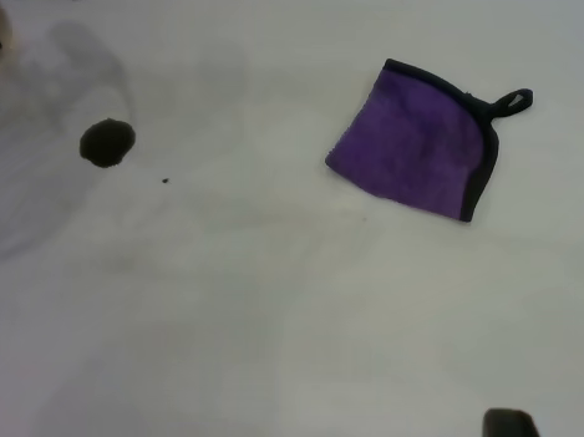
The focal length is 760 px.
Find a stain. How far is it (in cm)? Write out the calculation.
Location: (110, 138)
Edge pixels: (91, 162), (121, 122)
Apparent span = sqrt((121 - 91)**2 + (162 - 122)**2) = 50 px
Real span ~ 4.1 cm
Distance = focal length * real span / apparent span = 760 * 4.1 / 50 = 62.3 cm
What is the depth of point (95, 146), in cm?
58.7
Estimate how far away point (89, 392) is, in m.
0.487
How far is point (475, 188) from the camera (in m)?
0.569
